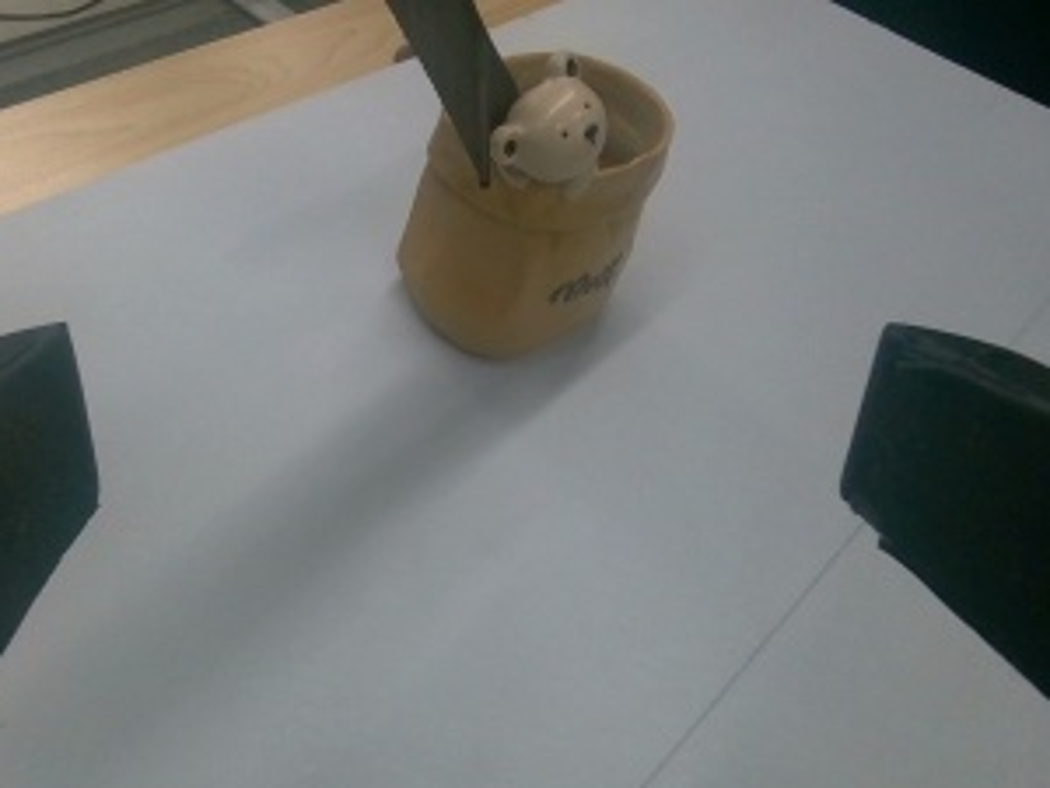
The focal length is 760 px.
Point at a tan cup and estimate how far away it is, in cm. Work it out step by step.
Position in the image: (516, 253)
Opposite edges: (429, 164), (630, 244)
Span in pixels = √((630 - 429)² + (244 - 164)²) = 216 px
Actual span ≈ 7.3 cm
Distance from the camera = focal length × actual span / span in pixels = 760 × 7.3 / 216 = 25.7 cm
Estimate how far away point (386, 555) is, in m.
0.228
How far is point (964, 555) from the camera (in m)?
0.074
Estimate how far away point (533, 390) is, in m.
0.272
